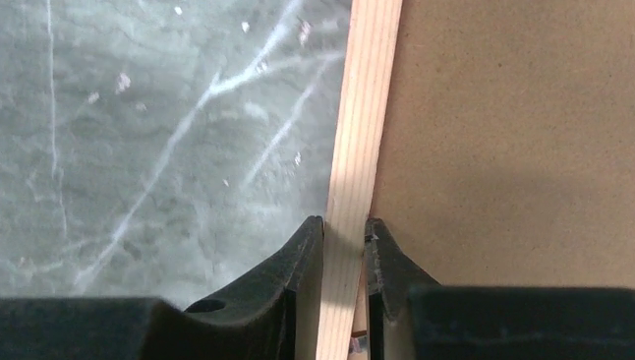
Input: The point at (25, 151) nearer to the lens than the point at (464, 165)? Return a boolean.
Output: false
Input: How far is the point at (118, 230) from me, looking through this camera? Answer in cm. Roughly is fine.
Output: about 18 centimetres
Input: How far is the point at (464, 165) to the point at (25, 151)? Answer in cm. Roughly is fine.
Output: about 17 centimetres
